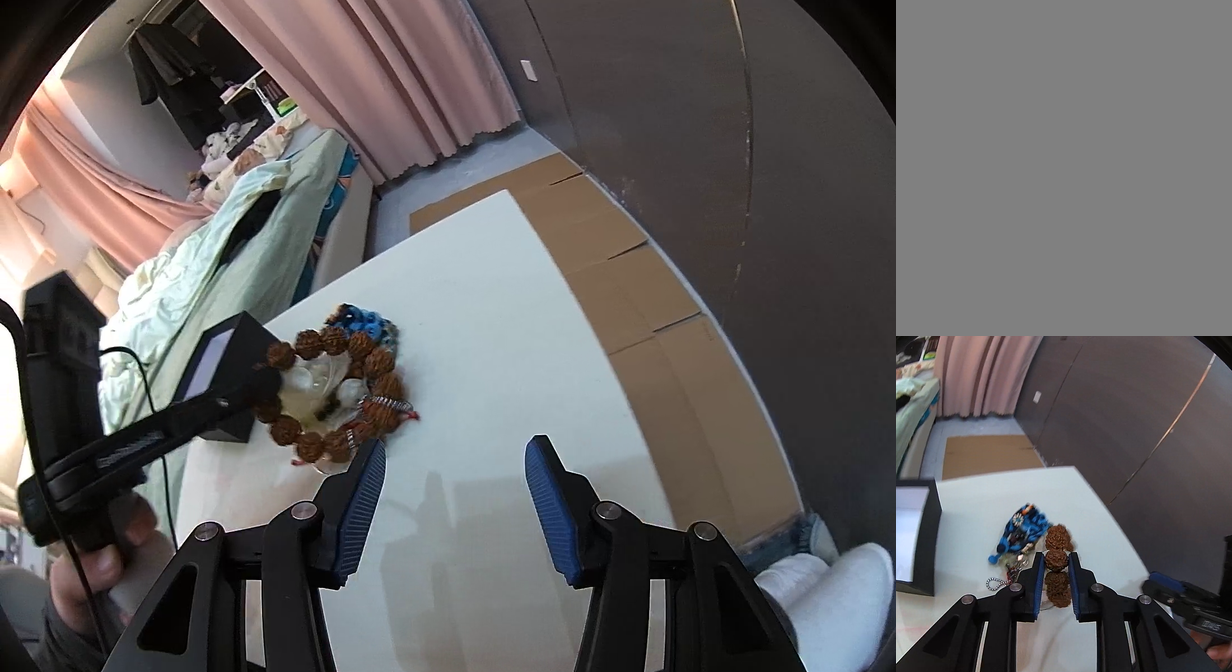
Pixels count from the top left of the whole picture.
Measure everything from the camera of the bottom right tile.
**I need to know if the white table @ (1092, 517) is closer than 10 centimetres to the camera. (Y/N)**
N

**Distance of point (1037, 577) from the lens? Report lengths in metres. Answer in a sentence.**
Point (1037, 577) sits 0.083 metres from the camera.

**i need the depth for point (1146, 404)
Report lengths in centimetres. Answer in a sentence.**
Point (1146, 404) lies at roughly 47.2 centimetres from the camera.

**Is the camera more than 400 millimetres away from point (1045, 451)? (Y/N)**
Y

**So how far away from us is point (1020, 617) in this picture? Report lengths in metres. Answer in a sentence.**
Looking through the camera, point (1020, 617) is about 0.057 metres away.

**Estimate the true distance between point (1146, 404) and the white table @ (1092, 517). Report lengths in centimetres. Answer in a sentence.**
The Euclidean distance from point (1146, 404) to the white table @ (1092, 517) measures 53.7 centimetres.

